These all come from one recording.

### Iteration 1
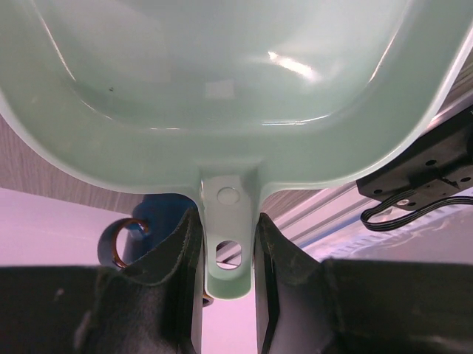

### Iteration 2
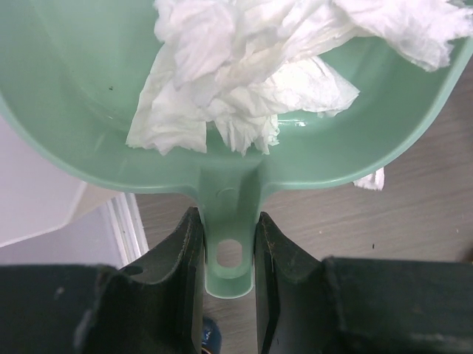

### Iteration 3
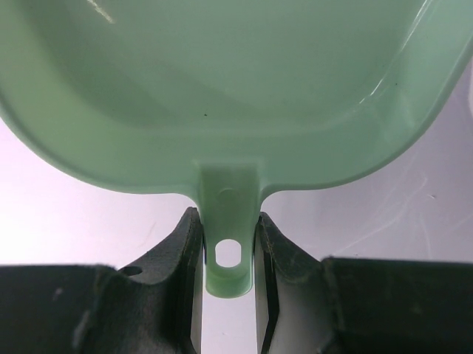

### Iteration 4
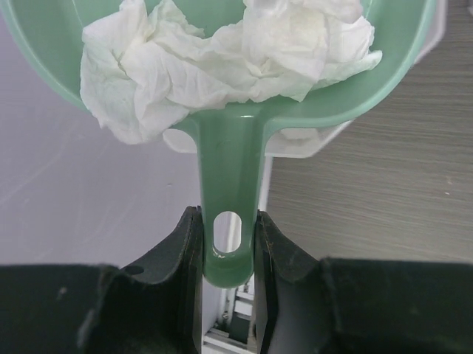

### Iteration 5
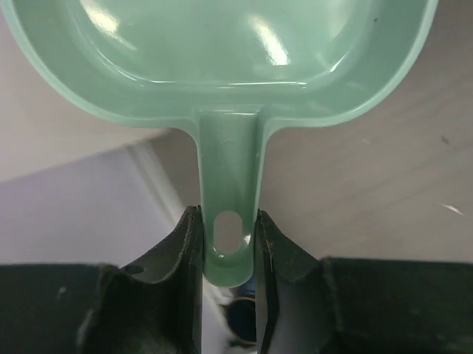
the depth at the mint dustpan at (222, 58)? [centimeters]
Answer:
Looks like 12.0 centimetres.
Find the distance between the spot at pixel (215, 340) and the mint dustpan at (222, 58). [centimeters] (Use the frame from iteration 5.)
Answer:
Around 47.1 centimetres.
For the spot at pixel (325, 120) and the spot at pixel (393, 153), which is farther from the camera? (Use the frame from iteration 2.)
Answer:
The more distant is the spot at pixel (325, 120).
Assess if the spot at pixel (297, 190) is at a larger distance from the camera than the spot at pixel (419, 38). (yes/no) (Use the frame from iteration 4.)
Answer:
Yes
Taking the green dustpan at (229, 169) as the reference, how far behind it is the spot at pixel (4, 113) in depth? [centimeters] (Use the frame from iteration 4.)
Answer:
Just about 3.5 centimetres.
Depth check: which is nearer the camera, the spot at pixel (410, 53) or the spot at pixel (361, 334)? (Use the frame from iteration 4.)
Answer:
The spot at pixel (361, 334) is closer to the camera.
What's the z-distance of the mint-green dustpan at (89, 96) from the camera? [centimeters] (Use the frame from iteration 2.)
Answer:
It's about 11.2 centimetres away.
